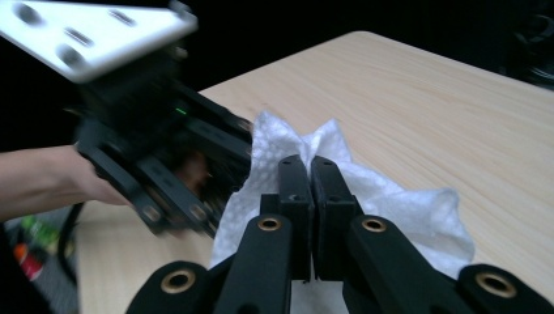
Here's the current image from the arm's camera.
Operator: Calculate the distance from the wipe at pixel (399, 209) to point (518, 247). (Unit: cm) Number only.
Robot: 22.1
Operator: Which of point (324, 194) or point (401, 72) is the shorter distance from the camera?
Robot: point (324, 194)
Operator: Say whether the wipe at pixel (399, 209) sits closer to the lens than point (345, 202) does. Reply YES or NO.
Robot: NO
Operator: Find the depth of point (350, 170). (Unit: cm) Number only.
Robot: 12.2
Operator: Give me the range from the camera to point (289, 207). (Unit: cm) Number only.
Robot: 7.3
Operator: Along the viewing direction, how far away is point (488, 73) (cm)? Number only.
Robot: 43.2
